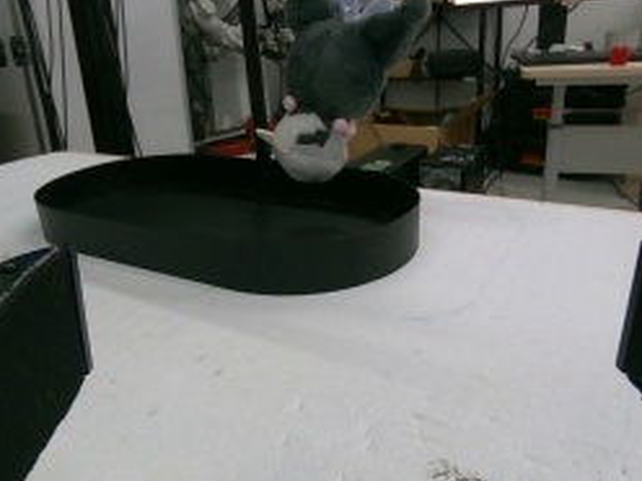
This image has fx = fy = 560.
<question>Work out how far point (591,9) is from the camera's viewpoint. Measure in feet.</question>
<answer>That's 9.4ft.</answer>
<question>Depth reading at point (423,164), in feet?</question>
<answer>Around 6.1ft.</answer>
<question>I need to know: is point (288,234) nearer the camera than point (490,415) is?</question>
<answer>No</answer>
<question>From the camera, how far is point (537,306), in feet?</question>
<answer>Depth: 0.9ft.</answer>
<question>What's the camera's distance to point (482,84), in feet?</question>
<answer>About 9.2ft from the camera.</answer>
